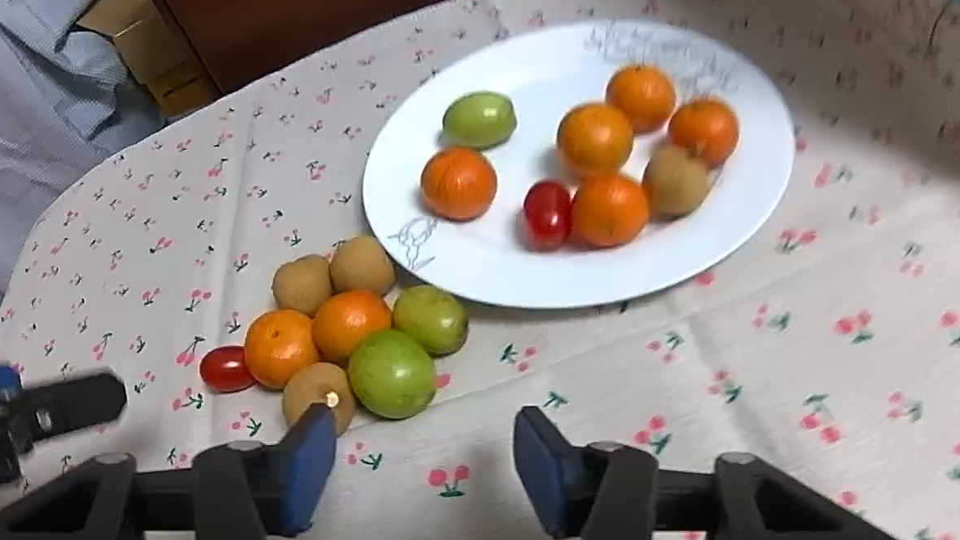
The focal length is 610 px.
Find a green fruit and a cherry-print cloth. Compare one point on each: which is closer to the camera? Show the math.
Green fruit: at (480, 119), depth ≈ 28.6 cm
Cherry-print cloth: at (840, 380), depth ≈ 16.5 cm
Depths: 16.5 < 28.6
Closer: cherry-print cloth
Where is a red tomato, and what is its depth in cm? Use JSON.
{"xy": [226, 368], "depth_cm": 24.9}
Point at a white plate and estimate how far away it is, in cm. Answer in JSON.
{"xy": [758, 217], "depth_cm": 20.6}
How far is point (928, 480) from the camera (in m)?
0.13
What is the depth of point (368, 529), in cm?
19.4
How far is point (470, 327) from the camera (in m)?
0.23
